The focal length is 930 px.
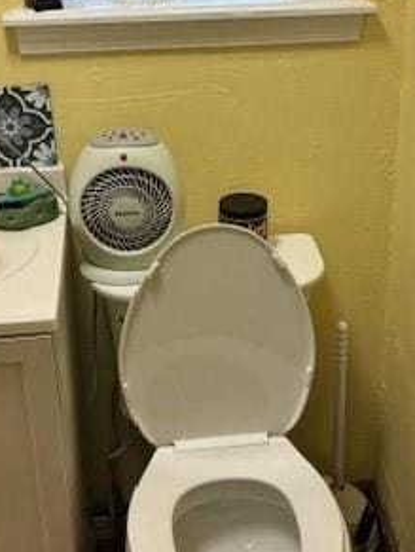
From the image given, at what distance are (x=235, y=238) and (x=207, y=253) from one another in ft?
0.19

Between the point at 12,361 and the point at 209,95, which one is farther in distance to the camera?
the point at 209,95

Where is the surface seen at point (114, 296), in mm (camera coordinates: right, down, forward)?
(-170, 37, 1717)

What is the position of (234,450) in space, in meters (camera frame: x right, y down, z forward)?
(0.05, 0.32, 1.73)

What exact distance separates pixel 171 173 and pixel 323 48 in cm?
38

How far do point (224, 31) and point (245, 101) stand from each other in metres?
0.15

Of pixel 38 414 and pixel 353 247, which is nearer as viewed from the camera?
pixel 38 414

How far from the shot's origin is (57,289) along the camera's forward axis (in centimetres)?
152

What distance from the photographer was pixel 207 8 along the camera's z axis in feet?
5.50

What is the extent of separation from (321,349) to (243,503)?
44 centimetres

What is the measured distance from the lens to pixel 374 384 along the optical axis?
7.00 feet

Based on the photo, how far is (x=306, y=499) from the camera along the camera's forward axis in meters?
1.62

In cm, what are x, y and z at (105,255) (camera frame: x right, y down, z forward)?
(-19, -4, 174)

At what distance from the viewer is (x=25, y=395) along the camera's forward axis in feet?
4.92

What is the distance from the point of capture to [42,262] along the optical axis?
1.59m

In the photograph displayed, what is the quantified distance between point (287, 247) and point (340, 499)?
628mm

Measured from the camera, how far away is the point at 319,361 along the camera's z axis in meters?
2.08

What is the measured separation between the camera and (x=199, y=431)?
1.75m

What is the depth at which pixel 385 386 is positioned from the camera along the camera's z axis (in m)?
2.10

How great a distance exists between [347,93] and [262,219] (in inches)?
12.0

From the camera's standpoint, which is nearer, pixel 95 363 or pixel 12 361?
pixel 12 361
